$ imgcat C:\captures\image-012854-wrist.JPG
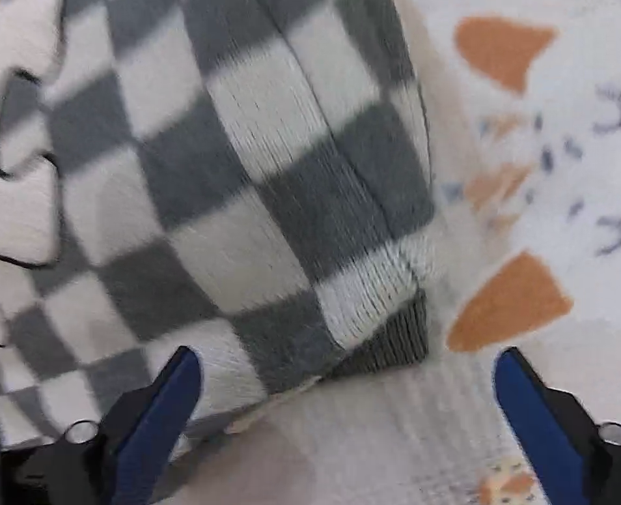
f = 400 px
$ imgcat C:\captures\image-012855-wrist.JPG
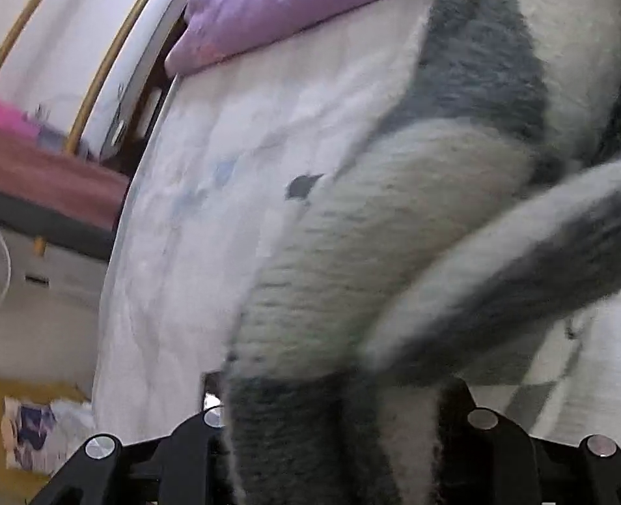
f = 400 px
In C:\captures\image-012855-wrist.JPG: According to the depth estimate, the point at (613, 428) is 21.0 cm from the camera.
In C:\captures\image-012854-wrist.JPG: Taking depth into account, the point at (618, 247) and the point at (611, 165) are 4.3 cm apart.
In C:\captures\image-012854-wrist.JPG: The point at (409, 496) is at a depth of 18.7 cm.
